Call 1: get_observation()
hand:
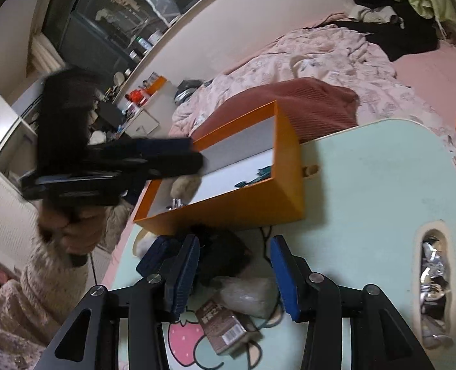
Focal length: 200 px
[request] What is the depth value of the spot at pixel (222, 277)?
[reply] 17.0 centimetres
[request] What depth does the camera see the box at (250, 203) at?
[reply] 16.9 centimetres
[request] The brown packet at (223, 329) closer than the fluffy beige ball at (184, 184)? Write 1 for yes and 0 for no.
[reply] 1
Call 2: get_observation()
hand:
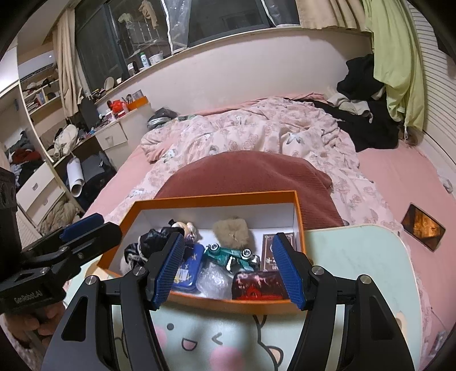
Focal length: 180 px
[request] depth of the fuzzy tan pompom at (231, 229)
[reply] 21.1 centimetres
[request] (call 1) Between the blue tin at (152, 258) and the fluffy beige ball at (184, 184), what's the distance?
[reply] 15.5 centimetres
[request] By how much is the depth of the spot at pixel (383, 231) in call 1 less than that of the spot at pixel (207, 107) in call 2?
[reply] 112.4 centimetres
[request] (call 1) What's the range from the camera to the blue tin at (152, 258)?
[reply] 20.6 centimetres
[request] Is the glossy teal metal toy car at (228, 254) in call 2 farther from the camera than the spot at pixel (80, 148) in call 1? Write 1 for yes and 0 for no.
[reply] 1
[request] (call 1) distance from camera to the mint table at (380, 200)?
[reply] 13.3 centimetres
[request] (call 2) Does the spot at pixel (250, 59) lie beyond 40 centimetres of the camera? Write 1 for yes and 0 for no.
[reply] 1
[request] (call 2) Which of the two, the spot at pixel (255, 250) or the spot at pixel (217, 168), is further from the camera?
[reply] the spot at pixel (217, 168)
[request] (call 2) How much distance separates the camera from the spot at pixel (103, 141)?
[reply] 113.7 centimetres
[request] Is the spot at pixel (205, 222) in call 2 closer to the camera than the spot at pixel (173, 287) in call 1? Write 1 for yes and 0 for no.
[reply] 0
